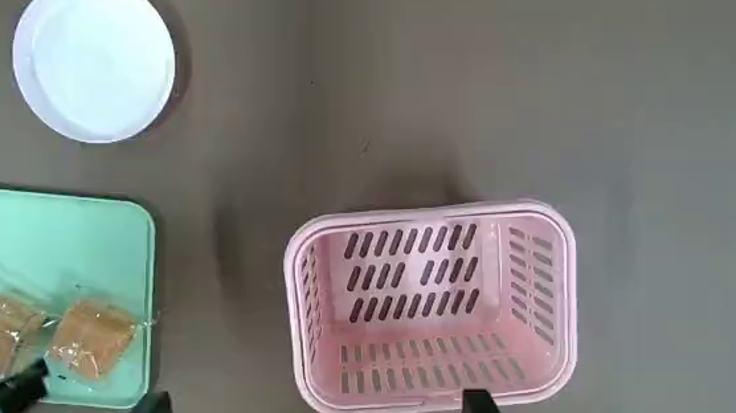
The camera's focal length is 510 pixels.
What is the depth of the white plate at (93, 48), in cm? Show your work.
Physical size ≈ 18.5 cm
Edges: (13, 59), (174, 59)
Apparent size = 174 - 13 = 161 px
Depth = focal length × physical size / apparent size = 510 × 18.5 / 161 = 58.6 cm
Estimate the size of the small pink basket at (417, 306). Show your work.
Physical size ≈ 27.7 cm
Edges: (290, 320), (575, 298)
Apparent size = √((575 - 290)² + (320 - 298)²) = 286 px
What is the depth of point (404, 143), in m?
0.615
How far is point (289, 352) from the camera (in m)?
0.649
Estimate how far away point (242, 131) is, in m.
0.611
